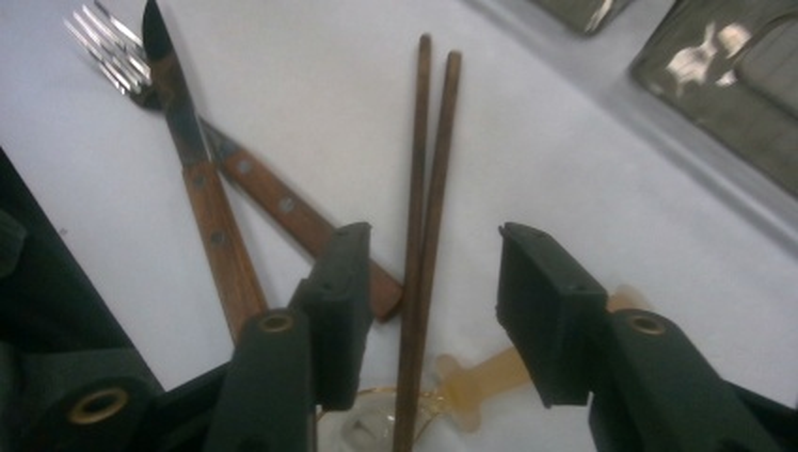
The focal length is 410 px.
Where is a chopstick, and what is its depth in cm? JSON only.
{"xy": [422, 225], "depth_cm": 17.5}
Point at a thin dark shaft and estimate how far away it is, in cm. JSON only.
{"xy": [450, 106], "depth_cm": 19.4}
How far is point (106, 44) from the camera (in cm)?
19.6
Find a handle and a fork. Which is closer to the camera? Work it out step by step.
Handle: pixel (241, 296), depth ≈ 15.4 cm
Fork: pixel (106, 38), depth ≈ 19.6 cm
Depths: 15.4 < 19.6
Answer: handle
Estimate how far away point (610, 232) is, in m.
0.174
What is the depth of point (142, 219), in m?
0.175
